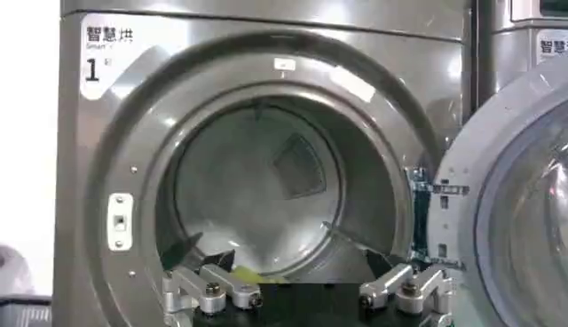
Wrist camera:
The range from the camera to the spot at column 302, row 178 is 0.063 meters.
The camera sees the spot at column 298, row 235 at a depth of 0.063 meters.
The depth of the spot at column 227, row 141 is 0.062 meters.
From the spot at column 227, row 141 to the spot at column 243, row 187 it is 0.010 meters.
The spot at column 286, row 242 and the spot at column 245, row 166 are 0.018 meters apart.
